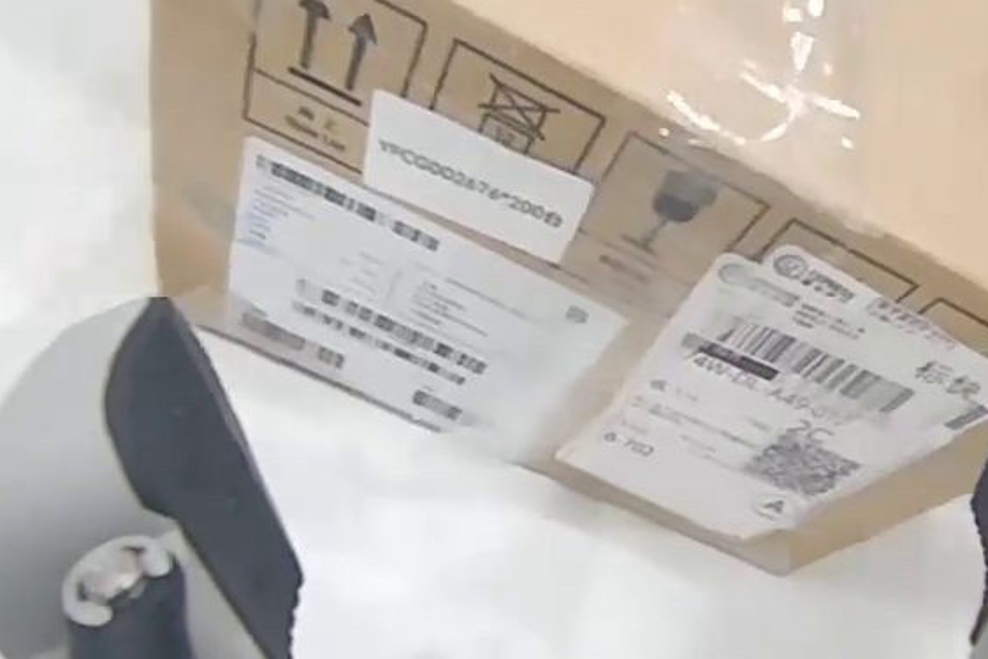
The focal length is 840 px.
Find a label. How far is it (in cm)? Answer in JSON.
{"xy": [428, 160], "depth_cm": 18.6}
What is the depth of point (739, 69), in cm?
17.7
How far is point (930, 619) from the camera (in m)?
0.33
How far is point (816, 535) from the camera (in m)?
0.28
